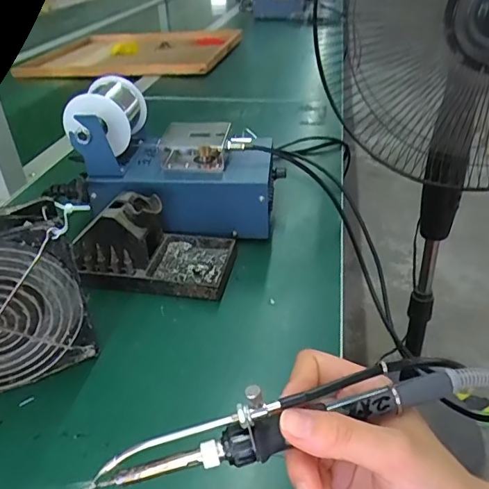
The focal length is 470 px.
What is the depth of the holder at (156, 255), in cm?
42.9
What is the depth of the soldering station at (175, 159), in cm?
49.1
